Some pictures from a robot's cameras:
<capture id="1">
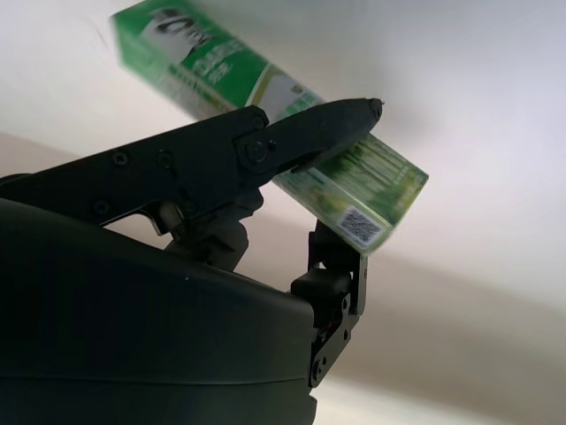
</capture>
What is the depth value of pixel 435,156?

9.0in

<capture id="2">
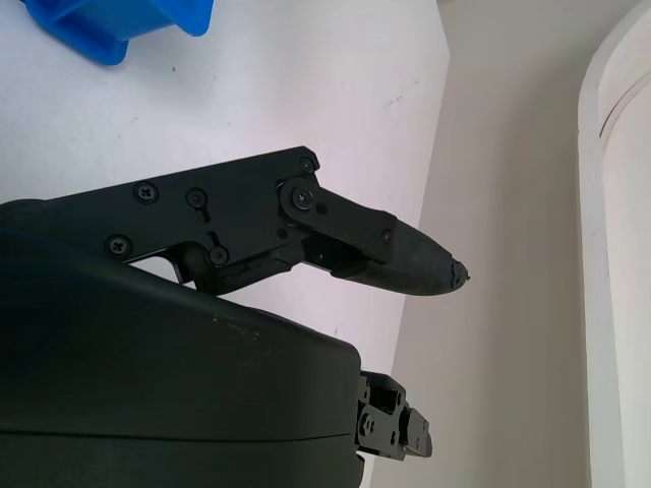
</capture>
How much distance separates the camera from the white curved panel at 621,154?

29.6in

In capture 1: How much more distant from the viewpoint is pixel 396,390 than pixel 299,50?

16.8in

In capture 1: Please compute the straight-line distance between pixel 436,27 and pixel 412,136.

2.9in

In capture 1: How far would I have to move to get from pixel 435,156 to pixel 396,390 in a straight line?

21.2in

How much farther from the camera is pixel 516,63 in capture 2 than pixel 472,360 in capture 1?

8.4in

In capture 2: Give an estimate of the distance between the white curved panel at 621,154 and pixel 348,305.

25.3in

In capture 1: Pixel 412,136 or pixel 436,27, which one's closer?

Pixel 436,27

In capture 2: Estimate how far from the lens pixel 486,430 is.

23.3in

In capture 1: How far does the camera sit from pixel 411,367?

24.9in

